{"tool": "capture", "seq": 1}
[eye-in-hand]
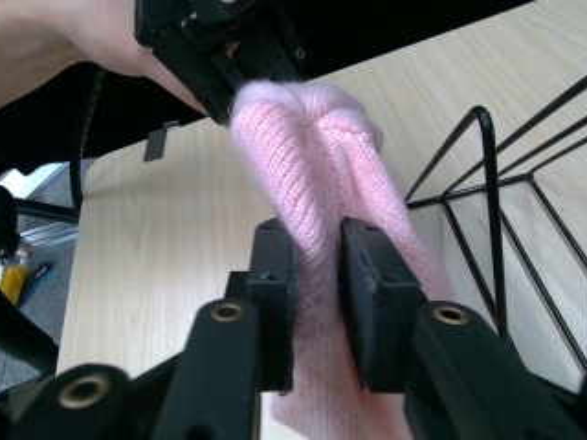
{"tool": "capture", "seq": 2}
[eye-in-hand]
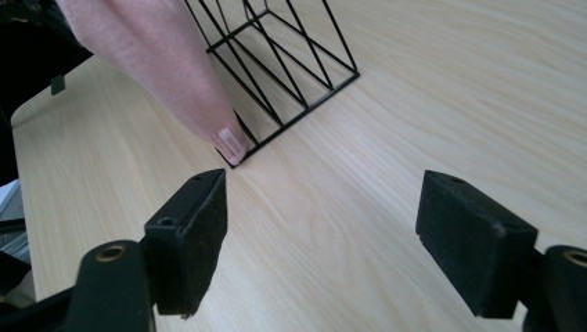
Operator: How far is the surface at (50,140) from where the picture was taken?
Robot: approximately 0.403 m
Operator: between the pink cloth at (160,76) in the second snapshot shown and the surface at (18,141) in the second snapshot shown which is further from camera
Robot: the surface at (18,141) in the second snapshot shown
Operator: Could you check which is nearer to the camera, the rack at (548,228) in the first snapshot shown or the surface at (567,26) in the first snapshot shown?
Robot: the rack at (548,228) in the first snapshot shown
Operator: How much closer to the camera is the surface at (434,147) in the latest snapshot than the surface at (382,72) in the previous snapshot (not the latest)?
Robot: 0.152 m
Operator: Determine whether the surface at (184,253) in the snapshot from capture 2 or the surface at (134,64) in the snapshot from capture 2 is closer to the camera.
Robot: the surface at (184,253) in the snapshot from capture 2
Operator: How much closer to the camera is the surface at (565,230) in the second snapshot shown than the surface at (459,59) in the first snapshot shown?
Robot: 0.189 m
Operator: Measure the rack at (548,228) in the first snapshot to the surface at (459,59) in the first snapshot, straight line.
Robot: approximately 0.193 m
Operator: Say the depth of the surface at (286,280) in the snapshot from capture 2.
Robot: approximately 0.230 m
